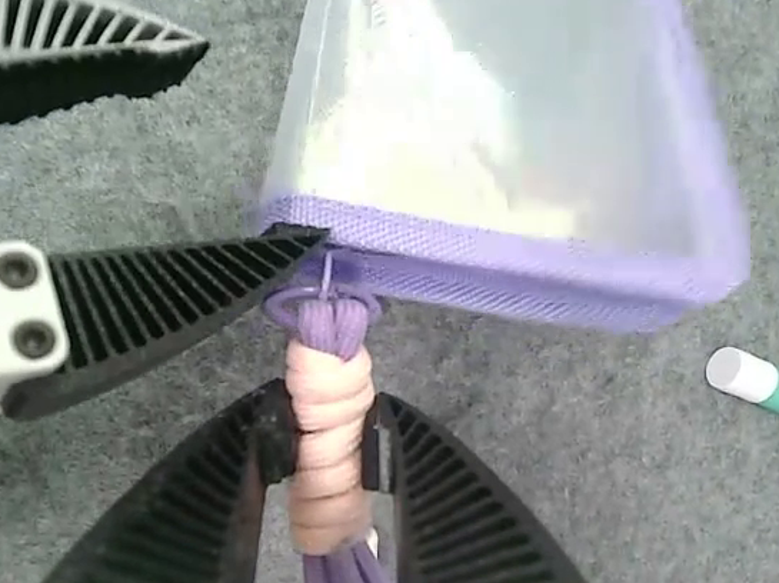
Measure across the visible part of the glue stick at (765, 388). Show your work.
Physical size: about 1.9 cm
Edge pixels: (759, 405), (774, 366)
Size in pixels = sqrt((774 - 759)^2 + (405 - 366)^2) = 42 px
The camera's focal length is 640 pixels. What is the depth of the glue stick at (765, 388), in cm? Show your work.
Depth = focal length * physical size / size in pixels = 640 * 1.9 / 42 = 29.0 cm
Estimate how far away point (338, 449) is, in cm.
12.3
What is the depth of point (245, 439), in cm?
11.1
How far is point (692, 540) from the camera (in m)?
0.297
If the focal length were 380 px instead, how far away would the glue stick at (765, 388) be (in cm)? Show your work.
Depth = focal length * physical size / size in pixels = 380 * 1.9 / 42 = 17.2 cm
